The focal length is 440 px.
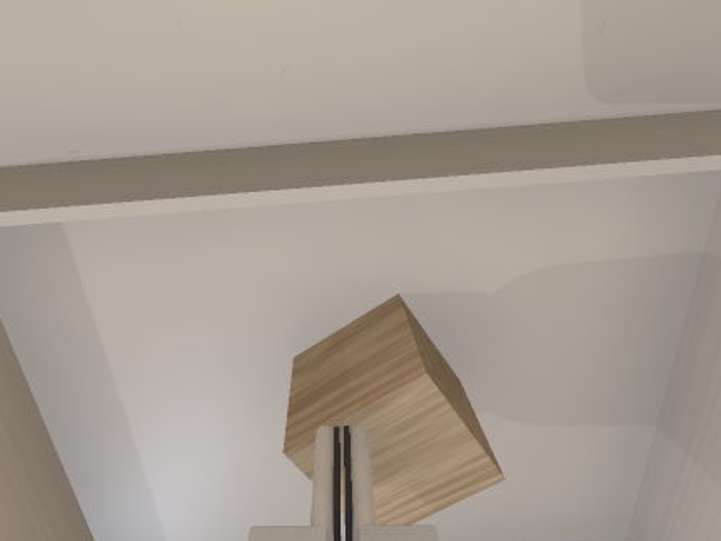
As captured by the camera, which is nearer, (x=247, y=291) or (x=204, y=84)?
(x=204, y=84)

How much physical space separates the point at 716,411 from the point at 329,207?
0.503 ft

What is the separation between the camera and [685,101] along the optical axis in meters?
0.144

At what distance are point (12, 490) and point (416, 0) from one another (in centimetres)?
21.1

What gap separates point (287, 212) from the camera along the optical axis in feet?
0.474

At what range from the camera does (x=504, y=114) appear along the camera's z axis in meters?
0.141

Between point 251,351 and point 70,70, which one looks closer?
point 70,70

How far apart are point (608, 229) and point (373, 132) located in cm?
8.8

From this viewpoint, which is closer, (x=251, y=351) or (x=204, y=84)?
(x=204, y=84)

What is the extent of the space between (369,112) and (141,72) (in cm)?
7.0

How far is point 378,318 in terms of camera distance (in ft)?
0.504

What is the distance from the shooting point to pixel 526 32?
0.434 feet

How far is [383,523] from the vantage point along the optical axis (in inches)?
5.42

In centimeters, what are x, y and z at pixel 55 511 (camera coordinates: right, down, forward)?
(-12.4, 9.8, 17.3)

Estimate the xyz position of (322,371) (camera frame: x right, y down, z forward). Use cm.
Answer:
(-1.3, 3.4, 14.6)

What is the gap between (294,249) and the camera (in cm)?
15.0

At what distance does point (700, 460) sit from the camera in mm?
172
